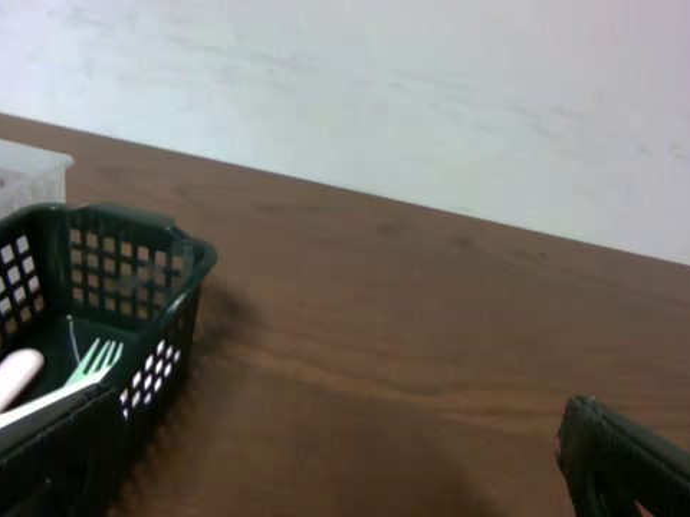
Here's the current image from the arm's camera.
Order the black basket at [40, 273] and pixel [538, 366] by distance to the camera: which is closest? the black basket at [40, 273]
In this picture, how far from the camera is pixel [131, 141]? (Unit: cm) about 61.4 cm
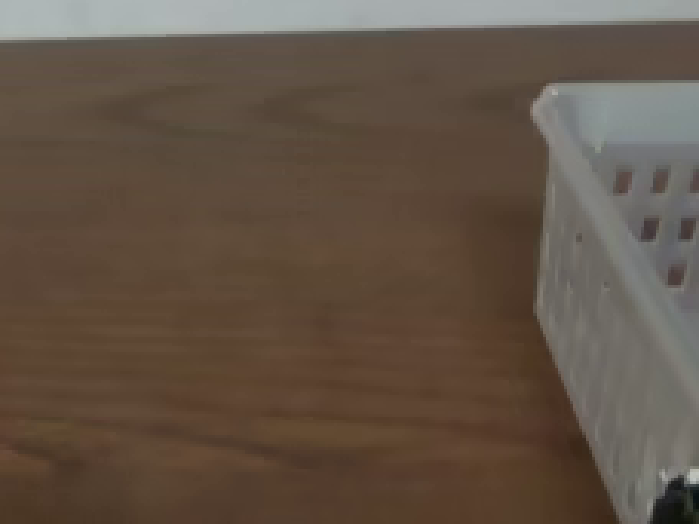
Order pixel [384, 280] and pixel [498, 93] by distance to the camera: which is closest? pixel [384, 280]
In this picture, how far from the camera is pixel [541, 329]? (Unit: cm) about 39.2 cm
